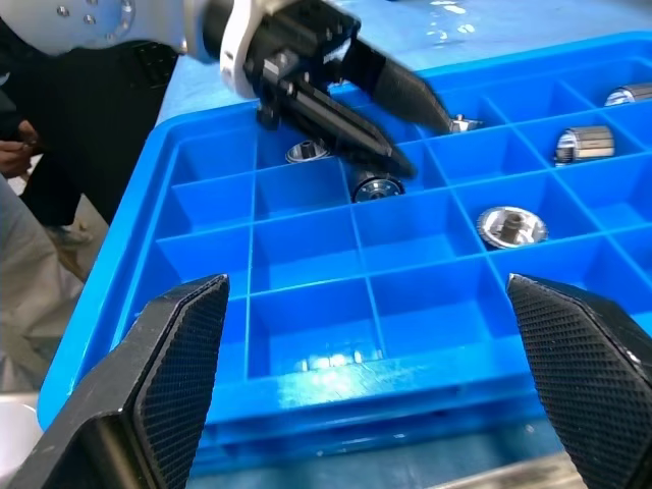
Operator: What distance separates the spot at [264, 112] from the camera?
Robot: 20.2 cm
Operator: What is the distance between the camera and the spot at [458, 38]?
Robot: 44.3 cm
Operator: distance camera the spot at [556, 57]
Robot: 26.2 cm
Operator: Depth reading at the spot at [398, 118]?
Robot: 24.5 cm
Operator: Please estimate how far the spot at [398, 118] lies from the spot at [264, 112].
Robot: 8.8 cm
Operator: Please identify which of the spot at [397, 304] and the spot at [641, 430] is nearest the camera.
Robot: The spot at [641, 430]
